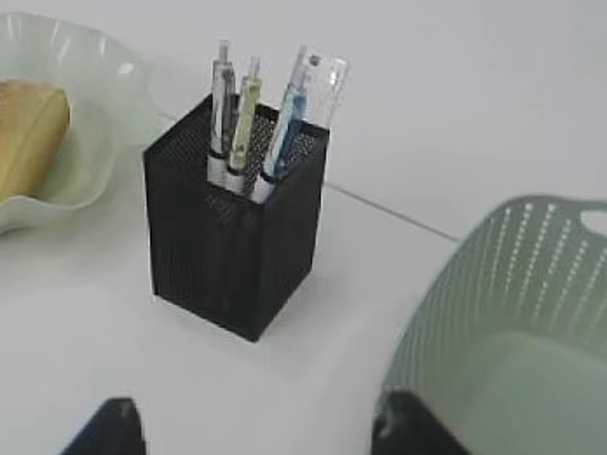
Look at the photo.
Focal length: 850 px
The point at (x=182, y=434) is at a depth of seventeen inches.
Of the point at (x=81, y=133) and the point at (x=238, y=454), the camera is farther from the point at (x=81, y=133).
The straight-line distance between the point at (x=527, y=133) and the point at (x=47, y=46) is fourteen inches.
The estimated distance from the point at (x=238, y=454) to the point at (x=81, y=133) is eleven inches.
